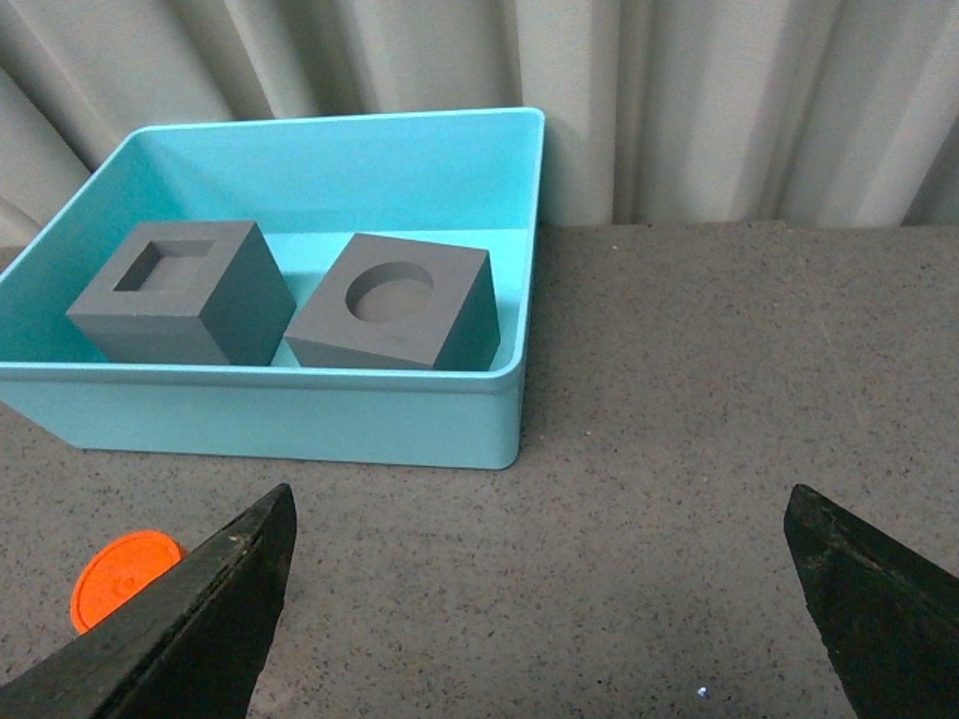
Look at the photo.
Measured along the approach axis, the fingertips are short of the square-recess cube located at (191,292) by 10 in.
The TCP must translate sideways to align with the square-recess cube located at (191,292), by 7 in to the left.
Measured at the fingertips, my distance to the box located at (451,179) is 15 in.
